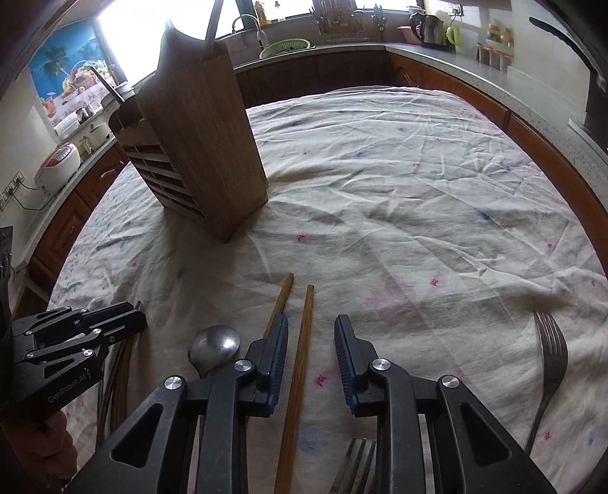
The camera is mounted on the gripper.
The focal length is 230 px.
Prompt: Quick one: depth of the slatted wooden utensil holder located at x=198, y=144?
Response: 124 mm

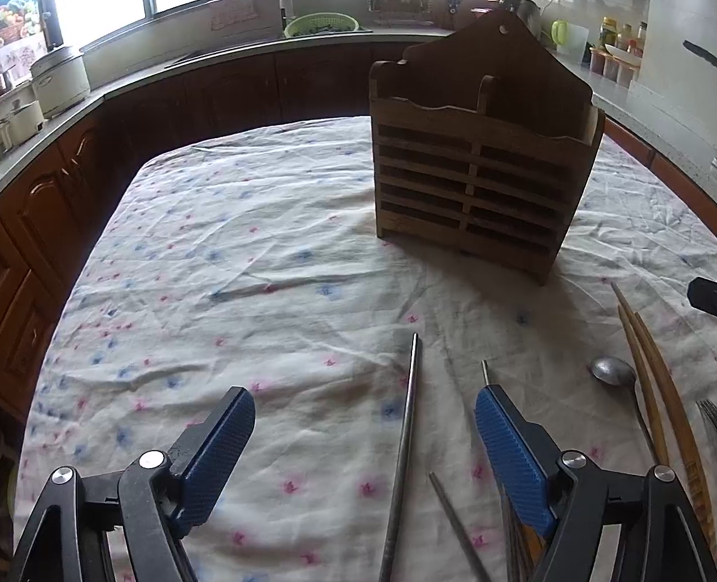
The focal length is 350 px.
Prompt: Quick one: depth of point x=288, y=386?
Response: 191 mm

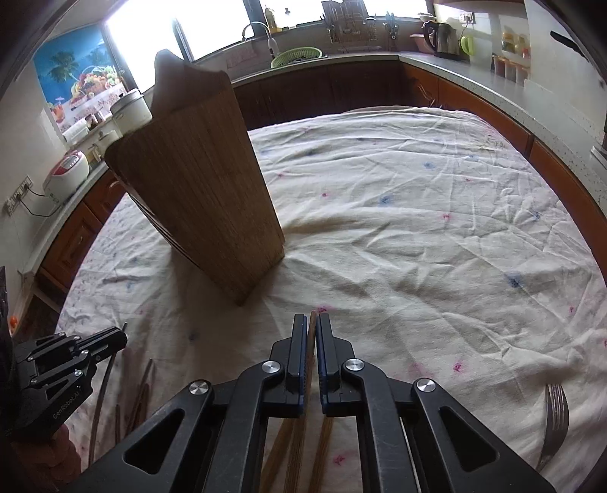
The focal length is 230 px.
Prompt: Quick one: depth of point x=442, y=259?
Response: 152 mm

